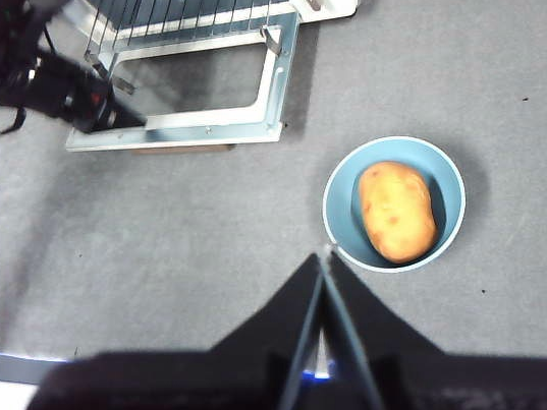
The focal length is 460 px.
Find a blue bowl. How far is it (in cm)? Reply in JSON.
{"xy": [344, 206], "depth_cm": 42.6}
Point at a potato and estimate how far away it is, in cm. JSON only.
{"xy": [398, 210], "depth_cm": 37.6}
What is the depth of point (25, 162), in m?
0.64
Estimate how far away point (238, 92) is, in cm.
56.1
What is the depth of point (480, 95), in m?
0.45
